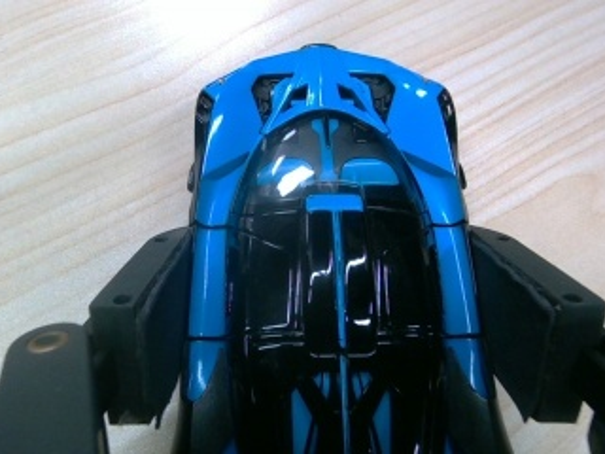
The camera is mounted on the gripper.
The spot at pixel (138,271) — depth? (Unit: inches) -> 2.9
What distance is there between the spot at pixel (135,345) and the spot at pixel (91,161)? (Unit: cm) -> 8.1
